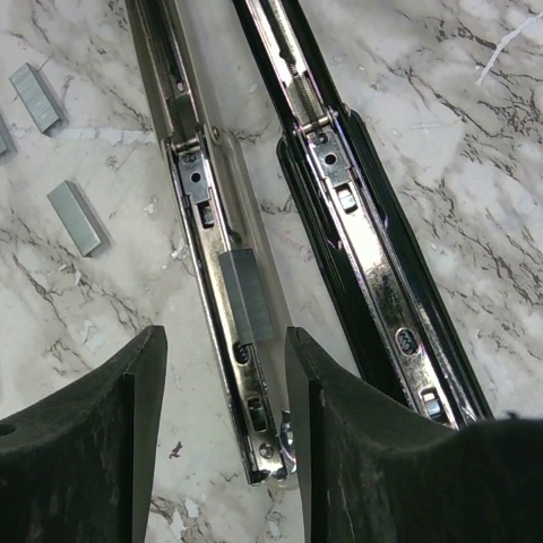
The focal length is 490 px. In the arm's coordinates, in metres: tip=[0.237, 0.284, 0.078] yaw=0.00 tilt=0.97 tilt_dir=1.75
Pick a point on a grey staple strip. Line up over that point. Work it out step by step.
Grey staple strip: at (236, 260)
Going straight down, the gripper lands at: (257, 330)
Gap right in the image ≈ -0.007 m
Gap up in the image ≈ 0.026 m
Image right, in the arm's axes = (cos(yaw), sin(yaw)) = (cos(0.00), sin(0.00)) = (1.000, 0.000)
Image up, in the arm's axes = (-sin(yaw), cos(yaw)) = (0.000, 1.000)
Move = gap right × image right + gap up × image up = -0.007 × (1.000, 0.000) + 0.026 × (0.000, 1.000) = (-0.007, 0.026) m
New position = tip + move = (0.237, 0.284) + (-0.007, 0.026) = (0.230, 0.310) m
Length of the move = √((-0.007)² + 0.026²) = 0.027 m
Lined up already (within 0.02 m)? 0.027 ≥ 0.02, so no
